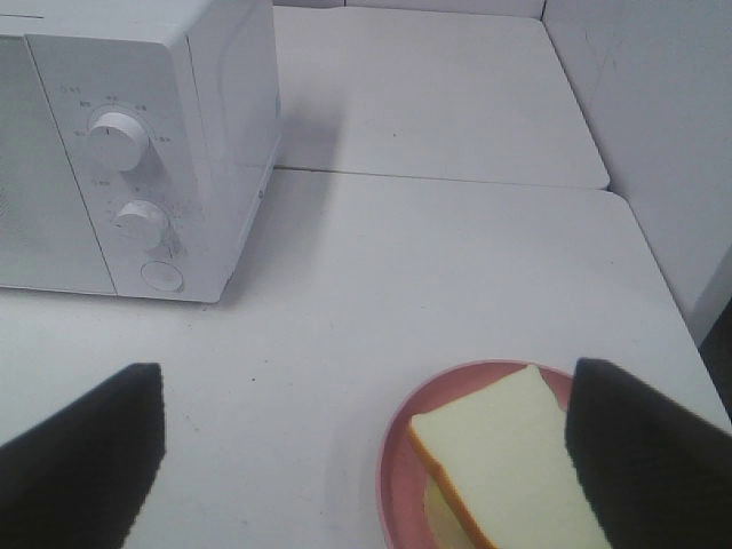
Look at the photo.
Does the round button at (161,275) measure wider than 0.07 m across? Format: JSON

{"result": false}

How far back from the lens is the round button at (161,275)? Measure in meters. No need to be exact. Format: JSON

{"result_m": 0.49}

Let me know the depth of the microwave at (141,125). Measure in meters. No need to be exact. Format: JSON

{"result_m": 0.39}

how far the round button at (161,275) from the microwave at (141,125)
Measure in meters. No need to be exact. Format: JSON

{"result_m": 0.15}

